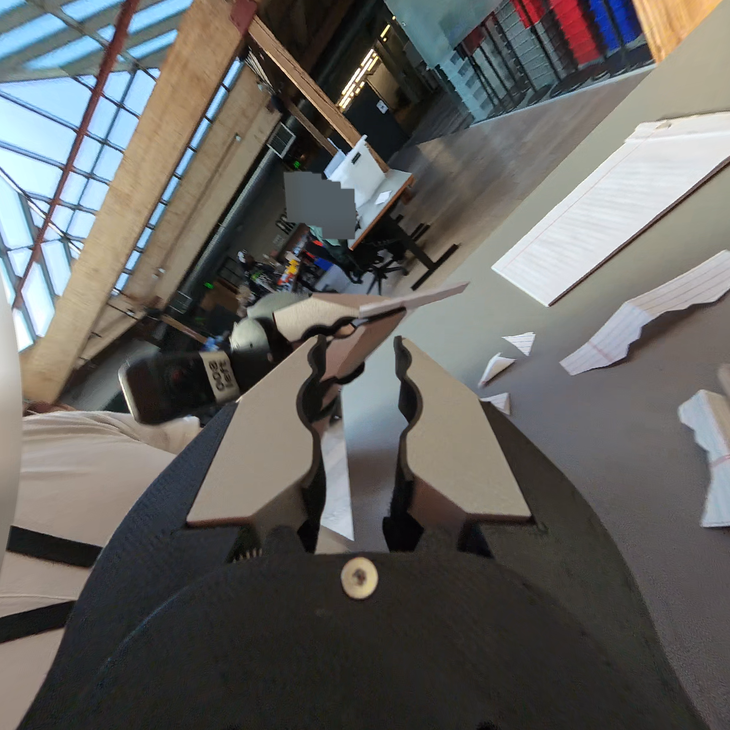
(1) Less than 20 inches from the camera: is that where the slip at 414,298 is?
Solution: yes
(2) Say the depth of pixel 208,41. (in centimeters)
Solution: Its depth is about 372.6 centimeters.
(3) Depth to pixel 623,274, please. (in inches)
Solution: The camera is 10.2 inches from pixel 623,274.
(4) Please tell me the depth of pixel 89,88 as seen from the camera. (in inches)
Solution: I'd say 196.1 inches.
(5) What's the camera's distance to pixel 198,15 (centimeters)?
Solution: Pixel 198,15 sits about 361.3 centimeters away.
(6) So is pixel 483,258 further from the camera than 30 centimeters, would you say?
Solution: yes
